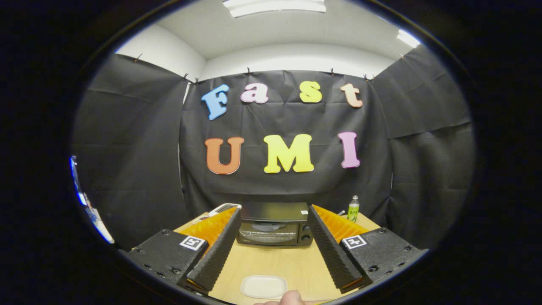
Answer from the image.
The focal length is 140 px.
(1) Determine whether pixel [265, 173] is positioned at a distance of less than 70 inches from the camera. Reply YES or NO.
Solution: YES
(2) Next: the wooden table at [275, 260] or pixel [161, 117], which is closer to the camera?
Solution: The wooden table at [275, 260]
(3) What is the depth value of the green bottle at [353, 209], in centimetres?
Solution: 60.1 centimetres
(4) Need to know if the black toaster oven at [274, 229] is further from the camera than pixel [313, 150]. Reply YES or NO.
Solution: NO
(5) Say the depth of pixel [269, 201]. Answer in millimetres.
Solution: 918 millimetres
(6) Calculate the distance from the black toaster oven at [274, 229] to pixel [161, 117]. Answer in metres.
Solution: 1.216 metres
